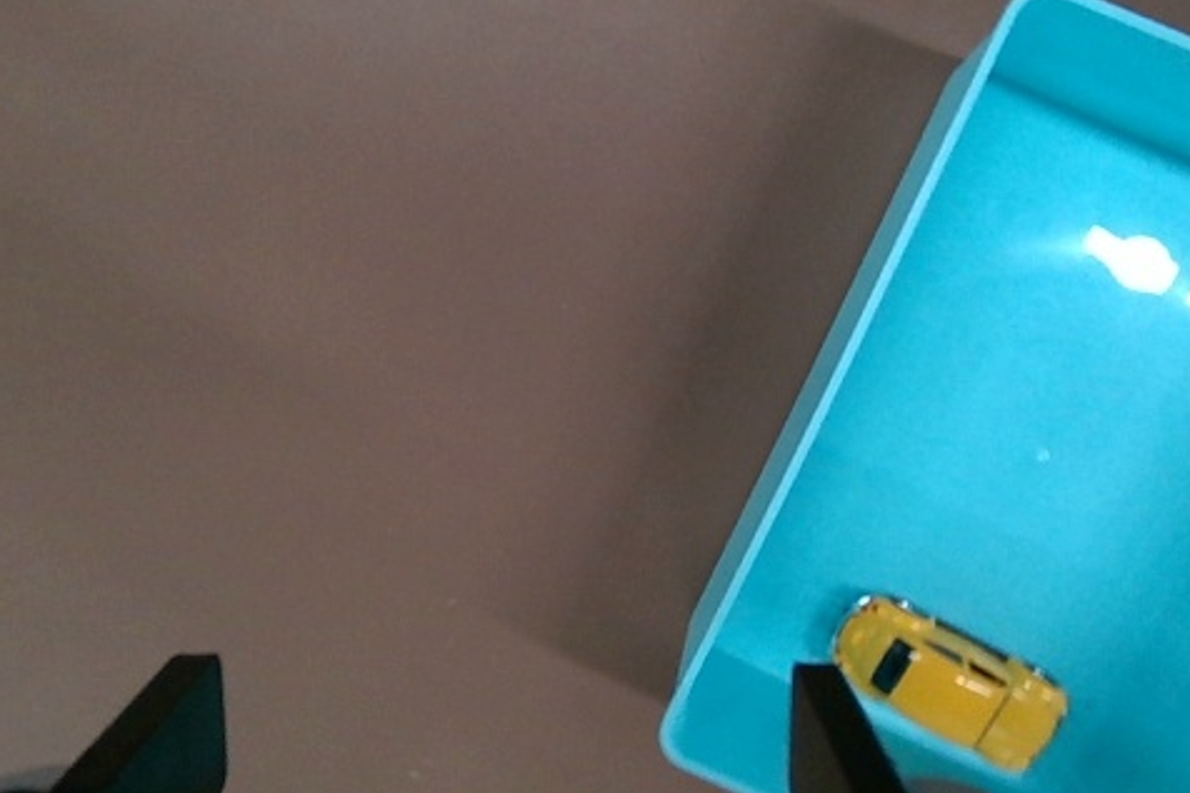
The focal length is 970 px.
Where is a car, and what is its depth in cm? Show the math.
Pixel: (953, 679)
Endpoints: (841, 630), (1054, 737)
Span in the image = √((1054 − 841)² + (737 − 630)²) = 238 px
Real span ≈ 10.4 cm
Distance = focal length × real span / span in the image = 970 × 10.4 / 238 = 42.4 cm
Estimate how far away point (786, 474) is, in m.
0.345
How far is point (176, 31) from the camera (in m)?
0.464
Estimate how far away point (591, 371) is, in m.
0.459
